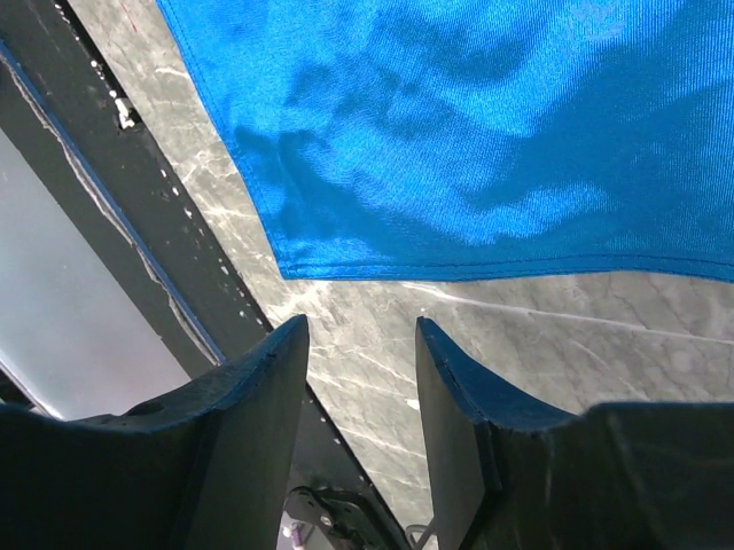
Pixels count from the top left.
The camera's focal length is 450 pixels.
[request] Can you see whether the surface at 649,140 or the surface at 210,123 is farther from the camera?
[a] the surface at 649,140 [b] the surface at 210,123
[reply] b
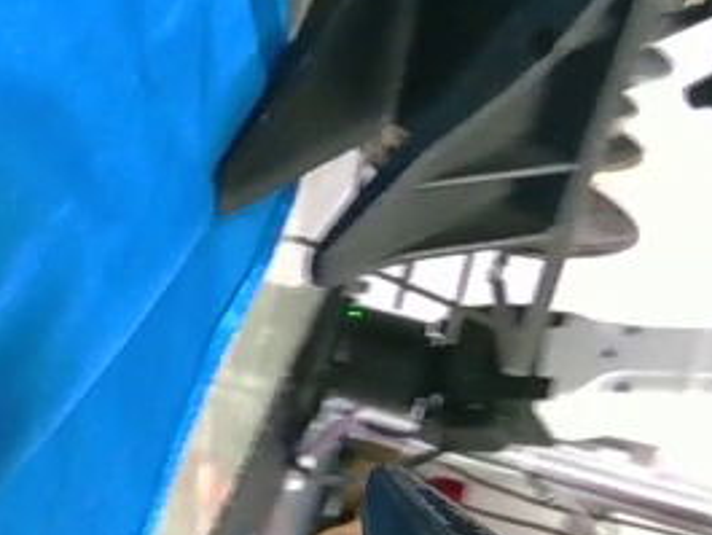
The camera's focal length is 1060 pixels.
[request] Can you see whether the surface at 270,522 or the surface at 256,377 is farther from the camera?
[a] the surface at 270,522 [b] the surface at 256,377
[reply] a
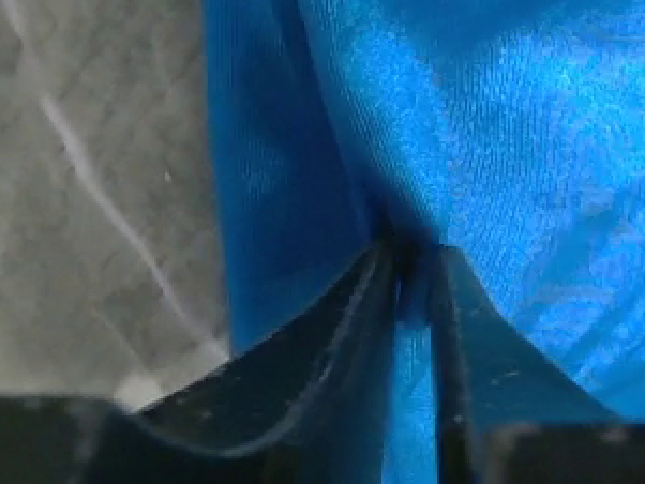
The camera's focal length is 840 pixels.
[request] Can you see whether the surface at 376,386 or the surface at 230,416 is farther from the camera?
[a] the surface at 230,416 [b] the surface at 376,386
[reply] b
